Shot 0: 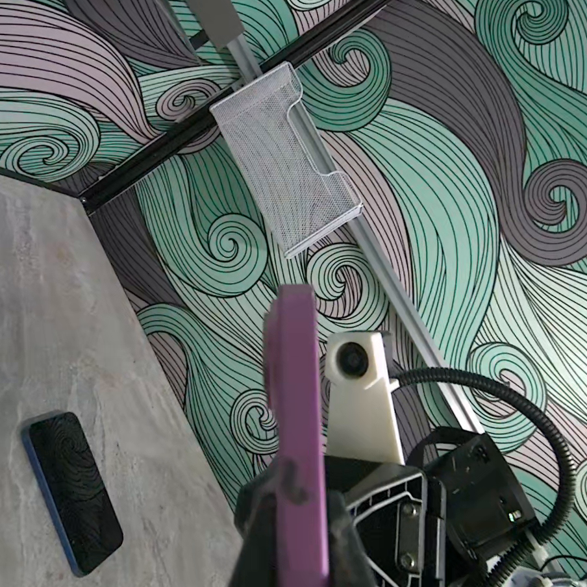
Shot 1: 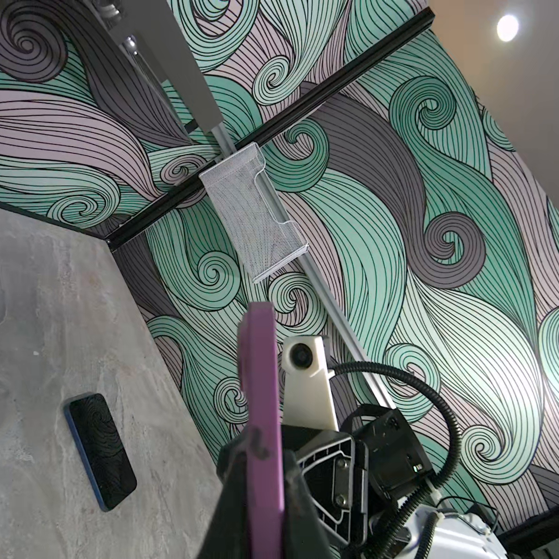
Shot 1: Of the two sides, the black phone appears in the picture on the left.
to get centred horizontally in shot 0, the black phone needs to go right.
